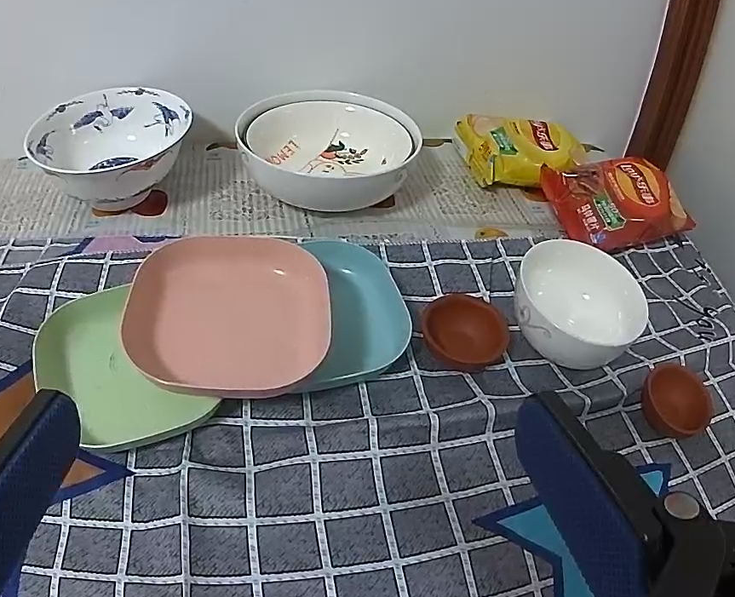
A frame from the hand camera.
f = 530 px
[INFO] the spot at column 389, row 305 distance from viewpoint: 42.4 centimeters.
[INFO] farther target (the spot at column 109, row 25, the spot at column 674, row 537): The spot at column 109, row 25.
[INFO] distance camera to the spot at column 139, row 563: 26.6 centimeters.
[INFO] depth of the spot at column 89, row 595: 24.2 centimeters.
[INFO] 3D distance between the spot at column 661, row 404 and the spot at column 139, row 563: 40.7 centimeters.
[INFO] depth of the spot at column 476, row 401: 37.5 centimeters.
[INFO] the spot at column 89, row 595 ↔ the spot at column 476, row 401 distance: 29.0 centimeters.
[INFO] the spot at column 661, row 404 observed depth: 39.0 centimeters.
